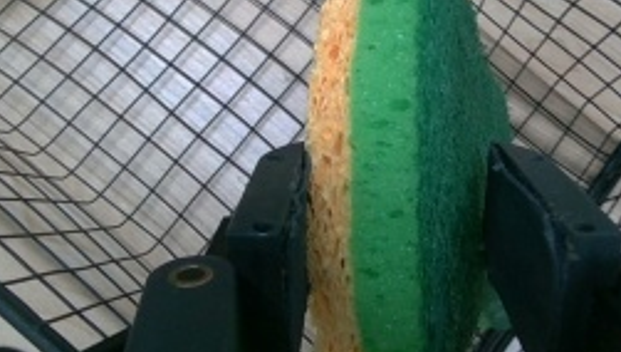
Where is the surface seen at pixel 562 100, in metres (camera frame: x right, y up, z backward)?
(0.092, 0.027, -0.187)

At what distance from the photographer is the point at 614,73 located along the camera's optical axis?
18.7cm

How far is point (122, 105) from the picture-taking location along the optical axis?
19.8 cm

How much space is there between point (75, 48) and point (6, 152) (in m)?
0.044

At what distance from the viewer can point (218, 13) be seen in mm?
202

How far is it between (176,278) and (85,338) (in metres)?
0.135

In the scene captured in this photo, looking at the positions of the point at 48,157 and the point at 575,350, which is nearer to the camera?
the point at 575,350

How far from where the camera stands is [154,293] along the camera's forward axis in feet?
0.217

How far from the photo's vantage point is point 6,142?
0.199 metres

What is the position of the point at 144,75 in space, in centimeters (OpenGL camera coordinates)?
(-6.0, 3.7, -19.9)

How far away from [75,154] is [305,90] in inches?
3.31

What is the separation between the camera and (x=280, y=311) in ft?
0.240

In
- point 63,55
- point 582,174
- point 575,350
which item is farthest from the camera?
point 63,55

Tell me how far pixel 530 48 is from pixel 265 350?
0.162 m

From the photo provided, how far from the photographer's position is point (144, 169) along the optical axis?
0.193 meters

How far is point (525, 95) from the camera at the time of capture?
188mm
